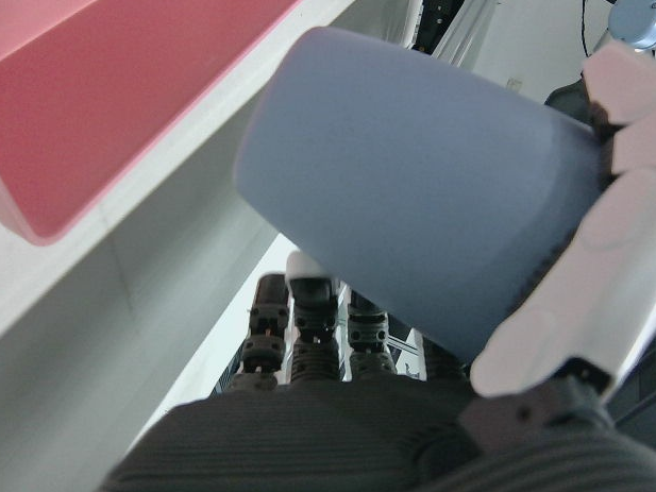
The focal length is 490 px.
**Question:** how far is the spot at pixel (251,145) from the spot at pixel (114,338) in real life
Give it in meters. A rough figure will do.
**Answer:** 0.44m.

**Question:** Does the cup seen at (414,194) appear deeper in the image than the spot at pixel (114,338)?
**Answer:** No.

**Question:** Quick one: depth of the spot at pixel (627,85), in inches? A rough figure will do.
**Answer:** 4in.

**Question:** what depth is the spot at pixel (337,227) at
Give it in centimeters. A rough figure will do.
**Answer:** 12cm.

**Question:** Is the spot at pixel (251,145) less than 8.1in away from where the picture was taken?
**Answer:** Yes.

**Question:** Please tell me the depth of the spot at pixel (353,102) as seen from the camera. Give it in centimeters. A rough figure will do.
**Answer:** 11cm.

